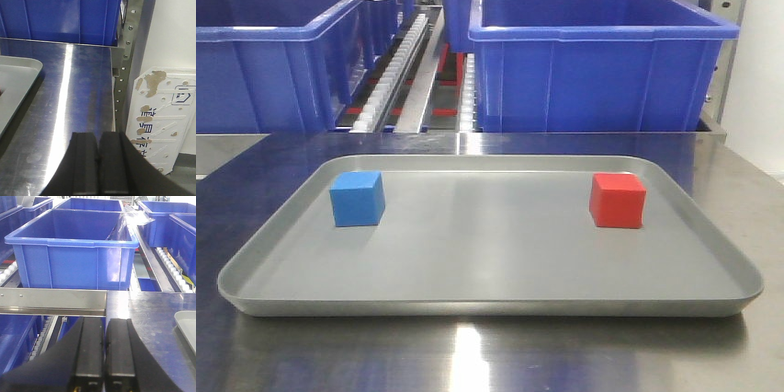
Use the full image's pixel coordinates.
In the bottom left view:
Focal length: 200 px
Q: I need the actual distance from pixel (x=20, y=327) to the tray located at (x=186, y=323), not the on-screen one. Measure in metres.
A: Around 0.978 m
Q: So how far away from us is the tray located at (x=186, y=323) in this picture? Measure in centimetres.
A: Around 40.6 cm
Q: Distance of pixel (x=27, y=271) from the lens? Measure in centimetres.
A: Around 56.8 cm
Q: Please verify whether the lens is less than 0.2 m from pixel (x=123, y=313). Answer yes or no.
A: No
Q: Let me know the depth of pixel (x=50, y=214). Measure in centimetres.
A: Around 87.3 cm
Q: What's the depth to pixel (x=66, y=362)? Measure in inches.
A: Around 2.9 in
